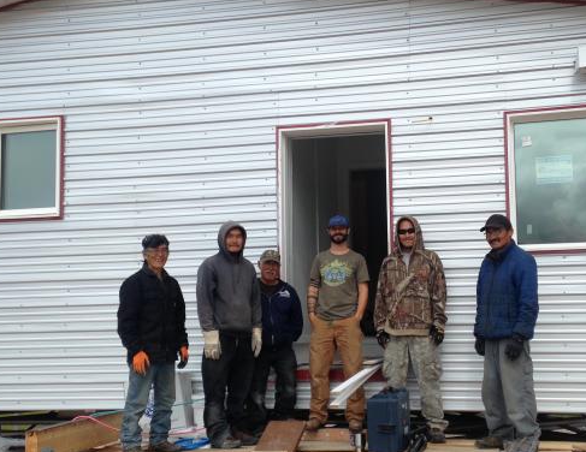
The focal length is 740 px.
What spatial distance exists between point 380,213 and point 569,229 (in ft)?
12.7

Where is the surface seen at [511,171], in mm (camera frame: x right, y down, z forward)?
(1925, -481, 6470)

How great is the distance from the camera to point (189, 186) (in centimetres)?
728

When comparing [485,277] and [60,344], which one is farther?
[60,344]

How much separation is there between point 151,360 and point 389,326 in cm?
194

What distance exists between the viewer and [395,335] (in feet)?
20.0

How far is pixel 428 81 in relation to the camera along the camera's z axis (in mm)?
6805

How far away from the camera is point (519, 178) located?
6476mm

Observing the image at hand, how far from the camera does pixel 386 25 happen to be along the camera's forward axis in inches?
275

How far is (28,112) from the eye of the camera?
25.5ft

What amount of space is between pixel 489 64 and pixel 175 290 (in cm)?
340

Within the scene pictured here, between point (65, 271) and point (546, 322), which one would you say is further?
point (65, 271)

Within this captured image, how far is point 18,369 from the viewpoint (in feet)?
24.4

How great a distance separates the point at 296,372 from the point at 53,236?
9.19 ft

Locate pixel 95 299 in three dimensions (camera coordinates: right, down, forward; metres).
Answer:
(-1.92, 0.72, 7.33)

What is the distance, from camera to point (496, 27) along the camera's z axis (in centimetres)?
667

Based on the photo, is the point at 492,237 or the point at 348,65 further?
the point at 348,65

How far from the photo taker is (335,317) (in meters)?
6.31

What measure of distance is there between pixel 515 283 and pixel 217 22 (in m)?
3.90

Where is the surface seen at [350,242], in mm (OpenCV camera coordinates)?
(780, 220, 9980)

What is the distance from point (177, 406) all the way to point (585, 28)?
5030 millimetres
